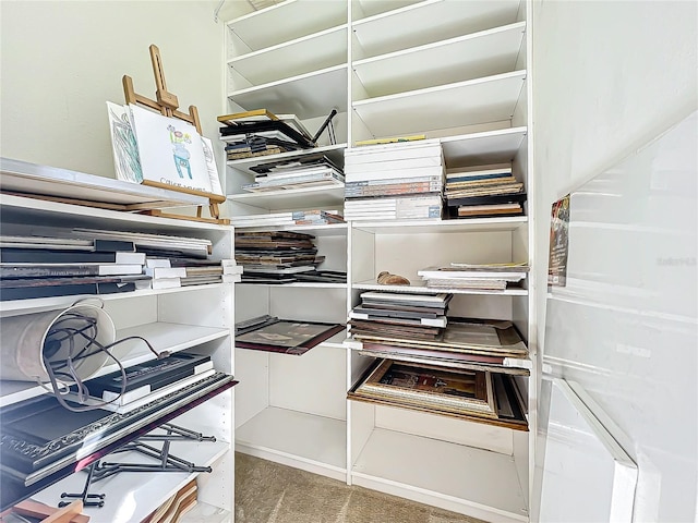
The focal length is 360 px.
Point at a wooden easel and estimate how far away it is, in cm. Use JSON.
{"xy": [172, 111], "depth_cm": 116.3}
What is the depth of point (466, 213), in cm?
126.8
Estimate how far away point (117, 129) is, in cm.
99.6
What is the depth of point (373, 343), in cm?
131.2
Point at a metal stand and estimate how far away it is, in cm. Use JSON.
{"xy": [151, 467], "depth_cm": 105.3}
